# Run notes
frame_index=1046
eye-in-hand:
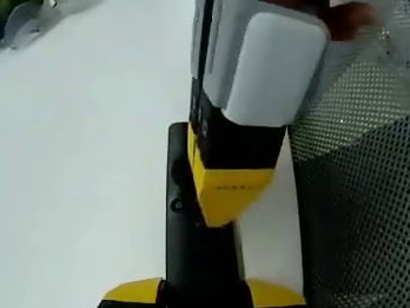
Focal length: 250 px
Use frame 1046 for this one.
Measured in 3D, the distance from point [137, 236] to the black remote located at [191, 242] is 4.9 cm.
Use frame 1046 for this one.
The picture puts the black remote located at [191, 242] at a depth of 11.1 cm.
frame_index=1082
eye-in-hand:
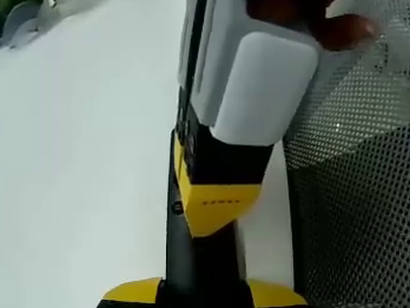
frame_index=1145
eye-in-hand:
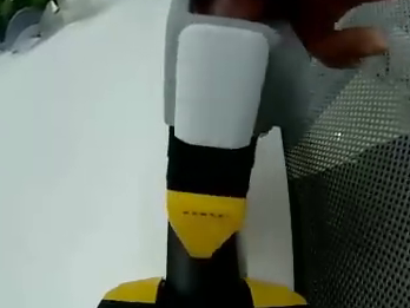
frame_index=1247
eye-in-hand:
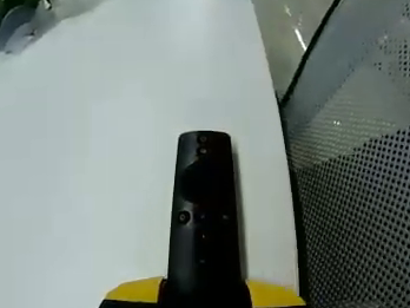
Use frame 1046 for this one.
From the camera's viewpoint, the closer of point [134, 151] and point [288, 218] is point [288, 218].
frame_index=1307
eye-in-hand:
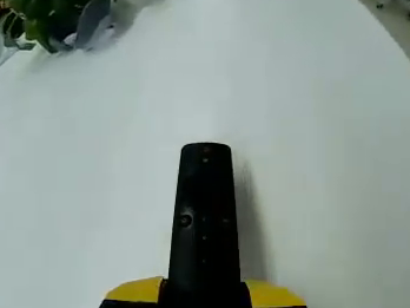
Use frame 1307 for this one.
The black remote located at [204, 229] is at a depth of 12.3 cm.
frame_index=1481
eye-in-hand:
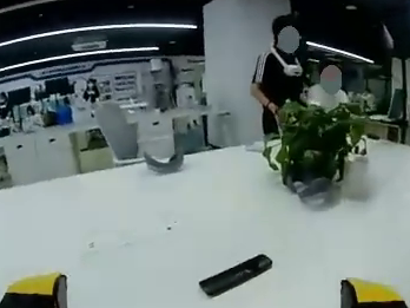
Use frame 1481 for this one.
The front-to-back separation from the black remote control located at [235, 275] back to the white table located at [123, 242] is 13.1 cm.
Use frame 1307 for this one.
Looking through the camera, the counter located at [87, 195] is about 23.2 cm away.
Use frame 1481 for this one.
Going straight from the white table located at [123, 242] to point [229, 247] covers 25.3 cm.
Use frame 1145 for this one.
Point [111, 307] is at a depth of 7.9 cm.
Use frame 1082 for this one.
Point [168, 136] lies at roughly 19.7 cm from the camera.
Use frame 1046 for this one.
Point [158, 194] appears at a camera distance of 16.3 cm.
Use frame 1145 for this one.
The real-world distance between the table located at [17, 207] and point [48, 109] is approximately 12.7 cm.
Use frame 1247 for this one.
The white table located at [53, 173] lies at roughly 17.6 cm from the camera.
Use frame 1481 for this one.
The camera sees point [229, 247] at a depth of 52.9 cm.
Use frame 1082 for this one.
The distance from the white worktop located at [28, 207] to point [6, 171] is 5.7 cm.
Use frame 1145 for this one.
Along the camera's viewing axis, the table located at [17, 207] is 15.5 cm out.
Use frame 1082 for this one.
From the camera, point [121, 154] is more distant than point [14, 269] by 6.5 cm.
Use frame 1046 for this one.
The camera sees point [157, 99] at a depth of 22.5 cm.
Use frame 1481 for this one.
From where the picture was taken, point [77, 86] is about 470.0 cm away.
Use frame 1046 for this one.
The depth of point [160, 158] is 18.2 cm.
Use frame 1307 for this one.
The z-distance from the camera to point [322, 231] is 16.3 cm.
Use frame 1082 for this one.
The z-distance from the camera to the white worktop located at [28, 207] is 15.3 cm.
